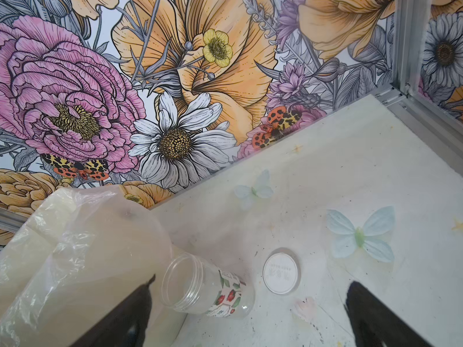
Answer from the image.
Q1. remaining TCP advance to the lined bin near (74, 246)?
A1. Roughly 10 cm.

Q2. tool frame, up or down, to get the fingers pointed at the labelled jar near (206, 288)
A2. It's down.

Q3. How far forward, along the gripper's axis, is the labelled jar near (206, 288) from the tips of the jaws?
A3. 10 cm.

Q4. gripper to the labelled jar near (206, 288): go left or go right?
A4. For the labelled jar near (206, 288), it's left.

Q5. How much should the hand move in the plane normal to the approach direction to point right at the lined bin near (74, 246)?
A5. Shift 19 cm left and 7 cm down.

